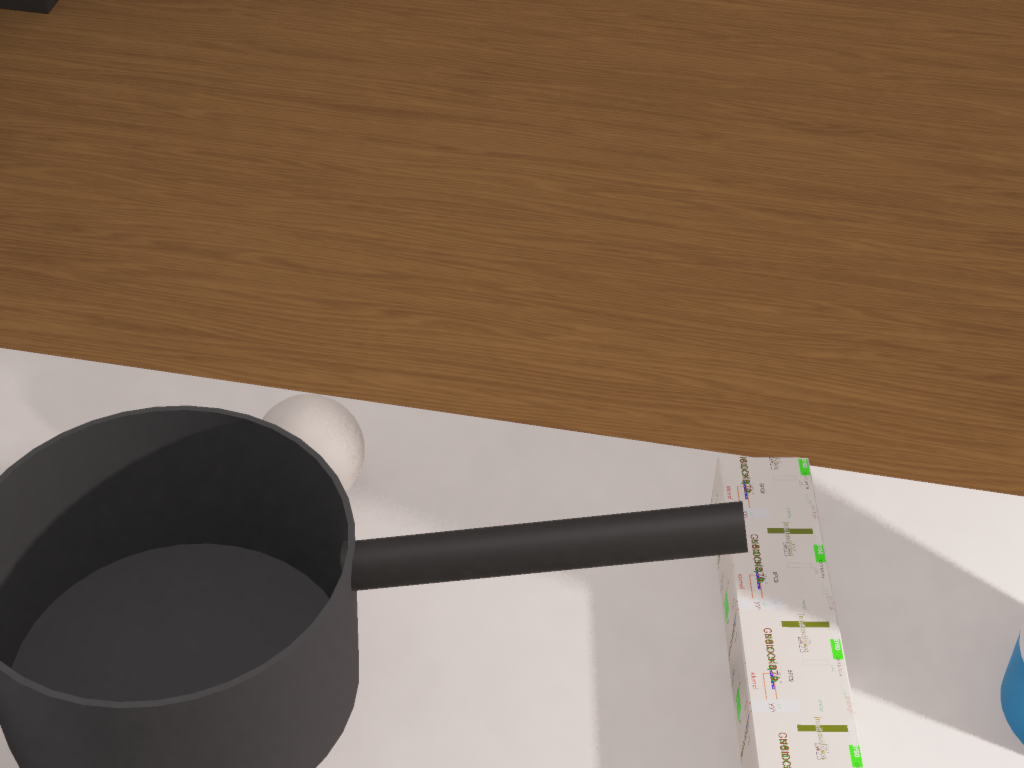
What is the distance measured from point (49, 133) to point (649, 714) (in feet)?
5.89

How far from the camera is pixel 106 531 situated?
80.7cm

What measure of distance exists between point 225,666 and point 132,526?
3.49 inches

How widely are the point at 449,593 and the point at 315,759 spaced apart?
0.380 ft

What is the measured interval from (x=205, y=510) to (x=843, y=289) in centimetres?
143.4

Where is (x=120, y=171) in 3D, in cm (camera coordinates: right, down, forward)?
(-53.5, -29.0, 227.3)

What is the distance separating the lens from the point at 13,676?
66.1cm

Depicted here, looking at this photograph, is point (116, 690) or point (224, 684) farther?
point (116, 690)

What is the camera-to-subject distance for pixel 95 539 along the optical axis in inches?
31.74

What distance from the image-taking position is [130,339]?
2026 millimetres

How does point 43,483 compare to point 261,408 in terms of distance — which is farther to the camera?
point 261,408

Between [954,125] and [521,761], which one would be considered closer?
[521,761]

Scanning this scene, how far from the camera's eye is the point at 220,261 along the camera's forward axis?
213.7 centimetres

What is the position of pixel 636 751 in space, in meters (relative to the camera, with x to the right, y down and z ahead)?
(0.056, 0.166, 0.752)

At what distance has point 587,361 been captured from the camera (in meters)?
2.01

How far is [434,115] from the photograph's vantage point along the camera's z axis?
2384 millimetres

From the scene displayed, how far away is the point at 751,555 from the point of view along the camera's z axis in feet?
2.58
